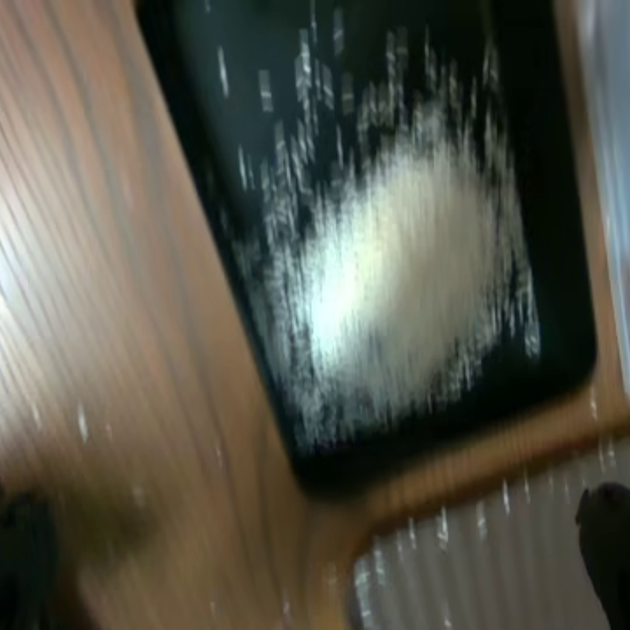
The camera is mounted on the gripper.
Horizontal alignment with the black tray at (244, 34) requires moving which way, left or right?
Left
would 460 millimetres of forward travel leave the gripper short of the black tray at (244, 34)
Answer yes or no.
No
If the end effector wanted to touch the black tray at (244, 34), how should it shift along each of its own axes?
32 millimetres left; 74 millimetres up; 228 millimetres forward
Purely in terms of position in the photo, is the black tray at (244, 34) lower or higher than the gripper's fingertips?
Higher
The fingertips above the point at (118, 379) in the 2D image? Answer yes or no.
No
